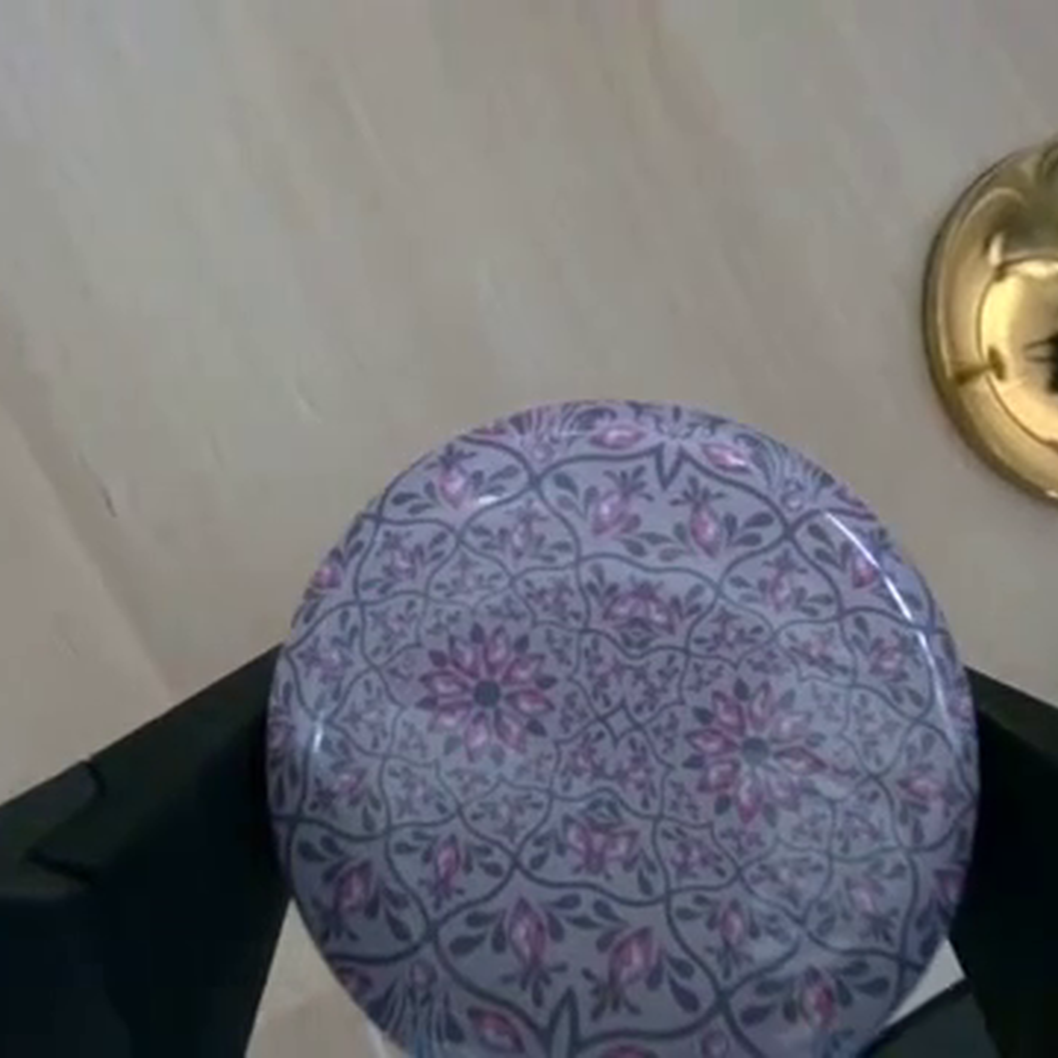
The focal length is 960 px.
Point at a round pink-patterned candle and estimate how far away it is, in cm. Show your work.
Position in the image: (621, 706)
Edge pixels: (268, 728), (974, 728)
Apparent size = 974 − 268 = 706 px
True size ≈ 6.0 cm
Distance from the camera = focal length × true size / apparent size = 960 × 6.0 / 706 = 8.2 cm
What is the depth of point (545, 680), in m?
0.079
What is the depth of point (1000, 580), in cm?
31.4
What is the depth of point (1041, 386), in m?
0.311
